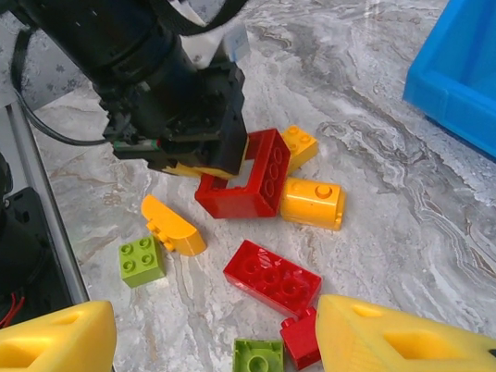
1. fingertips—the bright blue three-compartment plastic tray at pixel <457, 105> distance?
28.7 cm.
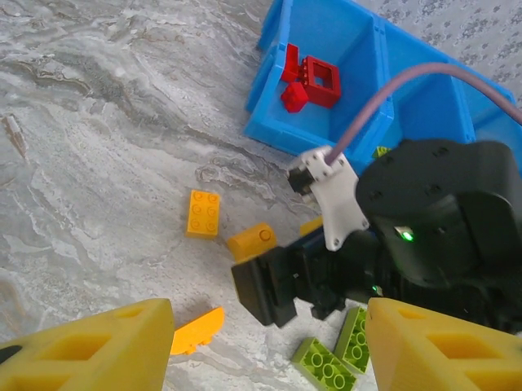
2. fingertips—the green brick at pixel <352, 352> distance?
29.6 cm.
